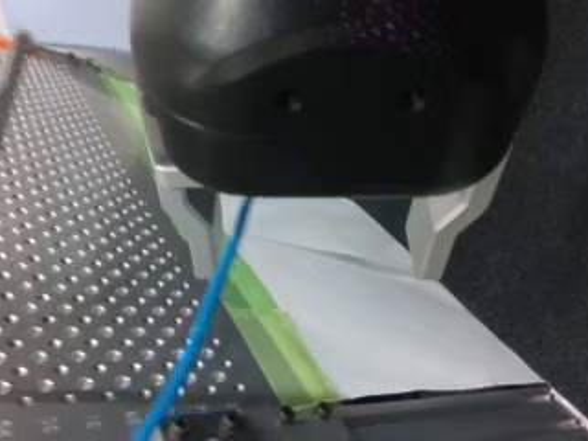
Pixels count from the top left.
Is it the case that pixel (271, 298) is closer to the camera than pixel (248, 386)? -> no
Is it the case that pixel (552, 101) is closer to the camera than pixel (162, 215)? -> no
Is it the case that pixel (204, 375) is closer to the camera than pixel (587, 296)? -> yes
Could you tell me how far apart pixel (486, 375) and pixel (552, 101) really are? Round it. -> 13 inches
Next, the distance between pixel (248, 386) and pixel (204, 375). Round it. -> 1 inch
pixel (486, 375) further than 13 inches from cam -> yes
